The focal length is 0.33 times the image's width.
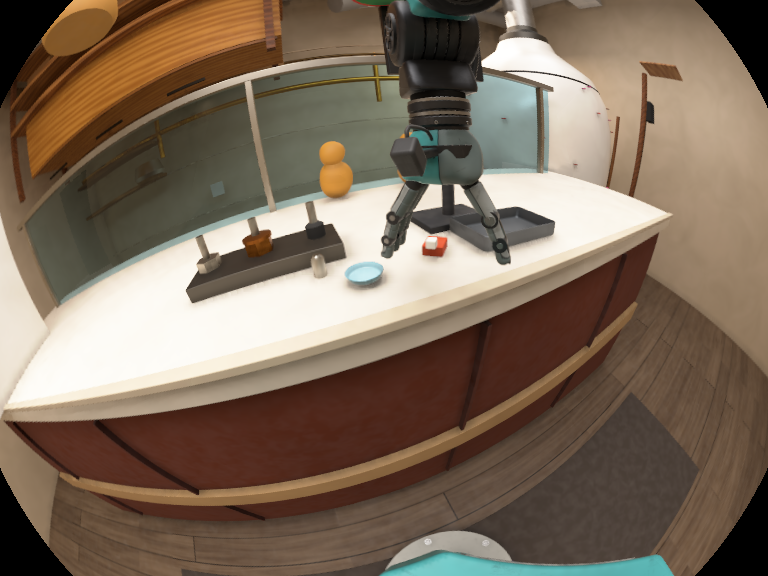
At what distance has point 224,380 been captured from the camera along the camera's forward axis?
25.2 centimetres

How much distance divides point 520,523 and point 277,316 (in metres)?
1.139

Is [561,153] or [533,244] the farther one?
[561,153]

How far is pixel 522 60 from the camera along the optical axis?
1028mm

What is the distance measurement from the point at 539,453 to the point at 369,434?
3.037 feet

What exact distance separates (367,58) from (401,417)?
1118 millimetres

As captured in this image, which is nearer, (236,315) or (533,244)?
(236,315)

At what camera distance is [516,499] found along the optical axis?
68.1 centimetres

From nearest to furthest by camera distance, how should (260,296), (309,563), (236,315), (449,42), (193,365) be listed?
(449,42)
(193,365)
(236,315)
(260,296)
(309,563)

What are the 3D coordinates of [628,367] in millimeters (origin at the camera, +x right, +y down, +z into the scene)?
(1547, 503, 1031)

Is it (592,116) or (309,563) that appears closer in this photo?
(309,563)

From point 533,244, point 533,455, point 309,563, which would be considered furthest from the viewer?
point 533,455

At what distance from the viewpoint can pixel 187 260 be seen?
57.8 cm

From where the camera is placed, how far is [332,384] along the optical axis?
13.99 inches

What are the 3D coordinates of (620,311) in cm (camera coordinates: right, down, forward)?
(105.3, 10.5, 79.0)

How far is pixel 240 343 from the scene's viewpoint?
276 millimetres

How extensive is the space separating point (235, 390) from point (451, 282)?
1.041ft

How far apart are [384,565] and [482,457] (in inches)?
24.44

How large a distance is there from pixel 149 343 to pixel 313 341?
30.7cm

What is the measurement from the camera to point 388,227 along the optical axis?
264 mm

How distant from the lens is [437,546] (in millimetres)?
566

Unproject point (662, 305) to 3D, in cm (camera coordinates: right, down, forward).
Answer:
(258.5, 16.2, 134.6)

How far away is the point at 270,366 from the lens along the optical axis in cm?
25.2
